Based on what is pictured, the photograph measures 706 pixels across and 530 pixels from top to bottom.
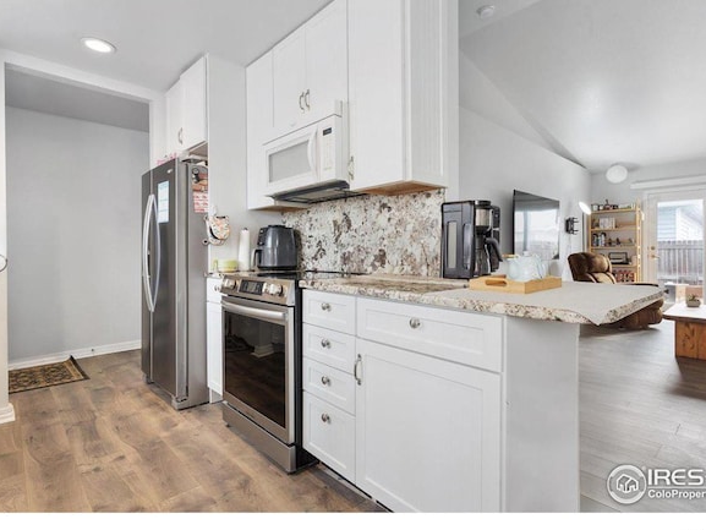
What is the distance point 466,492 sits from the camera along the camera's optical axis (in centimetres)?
119

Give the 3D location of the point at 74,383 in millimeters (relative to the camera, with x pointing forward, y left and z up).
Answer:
(3178, 2211, -943)

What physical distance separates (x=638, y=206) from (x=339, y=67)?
6.60 meters

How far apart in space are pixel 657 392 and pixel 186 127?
3949 millimetres

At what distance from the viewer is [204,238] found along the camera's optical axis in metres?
2.74

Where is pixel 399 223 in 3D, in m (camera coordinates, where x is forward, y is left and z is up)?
(2.22, -0.27, 0.24)

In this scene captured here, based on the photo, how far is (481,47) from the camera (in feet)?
12.2

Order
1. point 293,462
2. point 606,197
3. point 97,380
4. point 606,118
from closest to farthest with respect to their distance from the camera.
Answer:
1. point 293,462
2. point 97,380
3. point 606,118
4. point 606,197

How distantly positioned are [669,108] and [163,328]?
577 centimetres

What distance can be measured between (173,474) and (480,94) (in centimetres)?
433

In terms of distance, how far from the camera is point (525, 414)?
116cm

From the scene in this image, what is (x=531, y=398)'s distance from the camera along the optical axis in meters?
1.18

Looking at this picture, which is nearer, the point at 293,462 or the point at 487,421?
the point at 487,421

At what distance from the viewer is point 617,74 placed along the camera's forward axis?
3.88 metres

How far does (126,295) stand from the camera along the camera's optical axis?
422cm

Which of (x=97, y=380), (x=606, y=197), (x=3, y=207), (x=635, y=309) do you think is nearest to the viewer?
(x=635, y=309)

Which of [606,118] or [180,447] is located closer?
[180,447]

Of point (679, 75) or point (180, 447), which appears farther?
point (679, 75)

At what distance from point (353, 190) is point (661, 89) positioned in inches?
162

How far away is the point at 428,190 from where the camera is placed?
2.04 meters

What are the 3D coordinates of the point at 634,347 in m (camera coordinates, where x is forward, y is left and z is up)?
(4.06, -2.99, -0.87)

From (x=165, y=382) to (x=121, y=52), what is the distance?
2.26 meters

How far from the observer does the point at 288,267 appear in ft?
9.37
